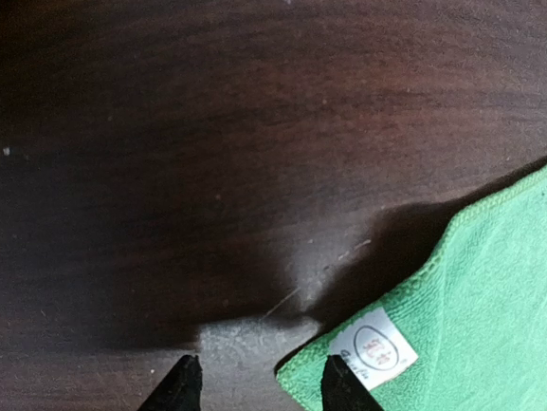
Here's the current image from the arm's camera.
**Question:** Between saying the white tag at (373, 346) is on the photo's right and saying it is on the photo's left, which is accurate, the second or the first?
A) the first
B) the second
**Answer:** A

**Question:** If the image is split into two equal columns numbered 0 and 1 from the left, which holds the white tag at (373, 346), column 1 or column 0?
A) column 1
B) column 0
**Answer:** A

